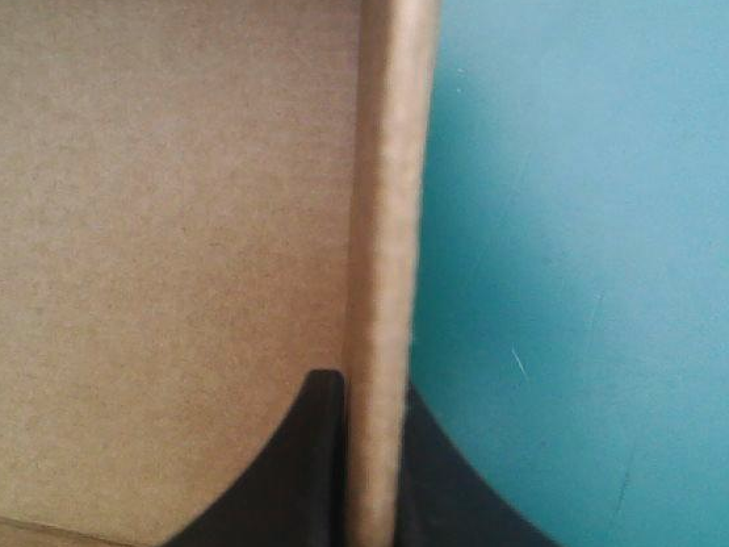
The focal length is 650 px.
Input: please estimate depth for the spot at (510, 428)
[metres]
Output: around 0.240 m
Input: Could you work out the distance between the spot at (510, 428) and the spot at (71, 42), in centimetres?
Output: around 18.7 cm
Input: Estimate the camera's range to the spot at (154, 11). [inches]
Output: around 5.9 in
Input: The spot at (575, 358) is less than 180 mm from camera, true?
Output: no
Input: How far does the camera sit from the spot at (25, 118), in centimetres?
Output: around 15.9 cm
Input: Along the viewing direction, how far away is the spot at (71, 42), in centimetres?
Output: around 15.4 cm
